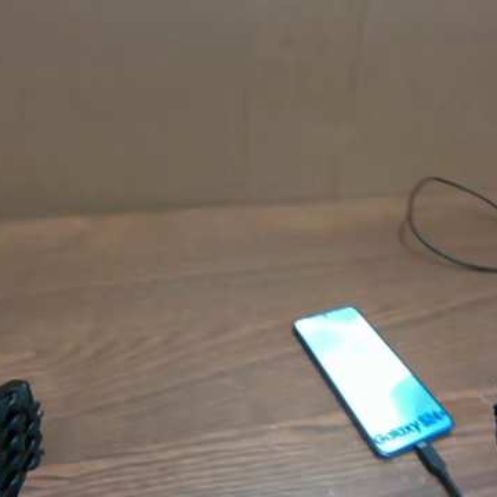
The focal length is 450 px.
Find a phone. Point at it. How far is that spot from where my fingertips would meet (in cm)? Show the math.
Where the fingertips would meet: pixel (253, 408), depth ≈ 9.5 cm
Phone: pixel (399, 416), depth ≈ 36.9 cm
Forward = object depth − fingertip depth = 36.9 − 9.5 = 27.4 cm
Right of the fingertips ≈ 11.8 cm
Down from the fingertips ≈ 10.4 cm
Total distance = √(forward² + right² + down²) = √(27.4² + 11.8² + 10.4²) = 31.6 cm
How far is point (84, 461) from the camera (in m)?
0.331
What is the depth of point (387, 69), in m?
0.617
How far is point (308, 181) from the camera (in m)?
0.685
